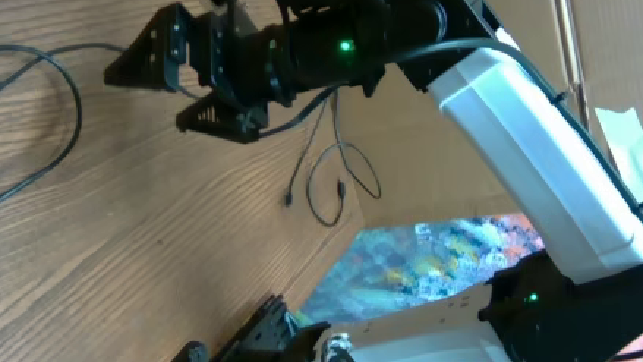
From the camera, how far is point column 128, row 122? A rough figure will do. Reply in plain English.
Depth: 53 cm.
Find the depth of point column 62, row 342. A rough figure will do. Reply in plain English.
Around 42 cm.
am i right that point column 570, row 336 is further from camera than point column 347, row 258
Nope
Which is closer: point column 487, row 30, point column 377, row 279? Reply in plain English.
The closer one is point column 487, row 30.
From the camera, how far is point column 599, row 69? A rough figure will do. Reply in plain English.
I'd estimate 82 cm.
